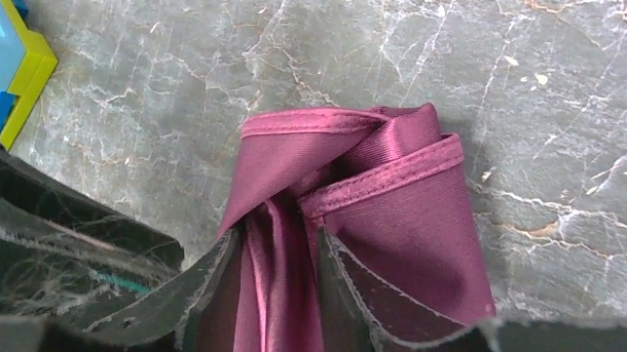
Estimate how far from the lens the cloth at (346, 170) is. I need it in cm. Digits only.
14.2

how much to nudge the hand left or right for the cloth
I need it in cm. Digits only. Count right as positive.
2.2

